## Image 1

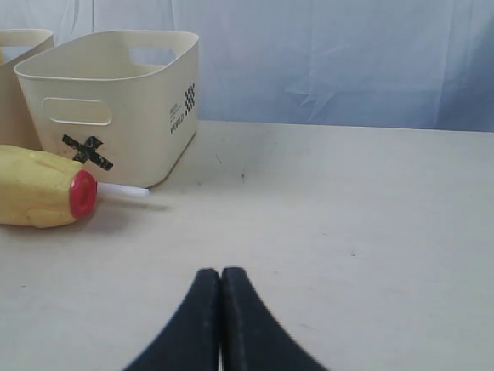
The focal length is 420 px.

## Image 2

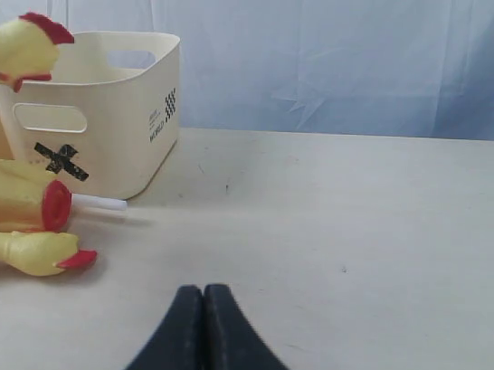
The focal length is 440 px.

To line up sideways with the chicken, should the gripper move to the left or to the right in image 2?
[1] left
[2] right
[1]

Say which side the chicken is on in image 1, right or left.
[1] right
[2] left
[2]

